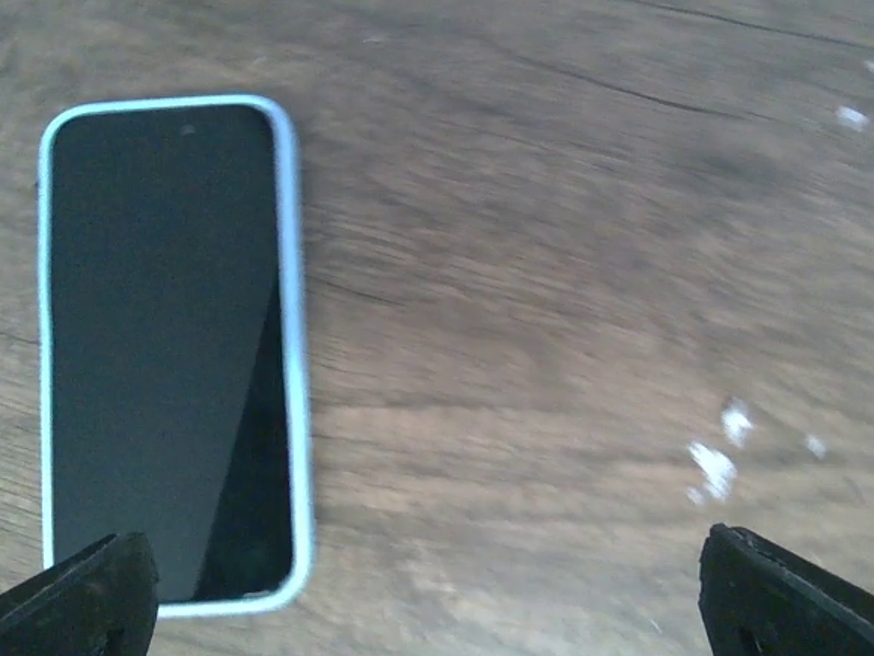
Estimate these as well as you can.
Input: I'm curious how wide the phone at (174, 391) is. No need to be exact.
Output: 8 cm
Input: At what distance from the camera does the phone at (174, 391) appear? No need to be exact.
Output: 17 cm
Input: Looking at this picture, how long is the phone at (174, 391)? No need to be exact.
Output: 15 cm
